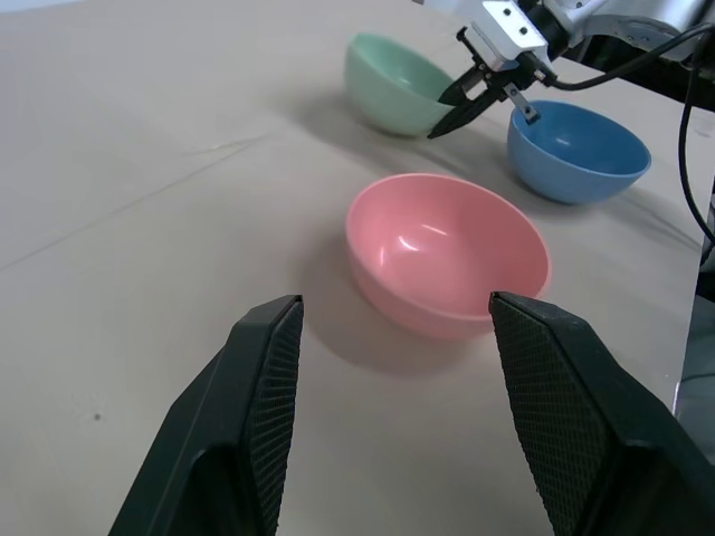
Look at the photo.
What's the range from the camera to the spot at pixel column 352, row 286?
About 30.5 centimetres

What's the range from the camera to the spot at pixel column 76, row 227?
About 30.5 centimetres

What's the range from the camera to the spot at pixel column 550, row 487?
About 7.3 centimetres

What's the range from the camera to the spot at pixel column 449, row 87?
About 40.3 centimetres

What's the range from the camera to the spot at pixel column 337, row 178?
About 38.7 centimetres

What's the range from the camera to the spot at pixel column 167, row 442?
About 6.1 centimetres

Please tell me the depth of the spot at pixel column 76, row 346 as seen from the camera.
About 24.3 centimetres

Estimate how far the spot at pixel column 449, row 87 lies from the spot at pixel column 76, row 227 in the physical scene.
About 32.8 centimetres

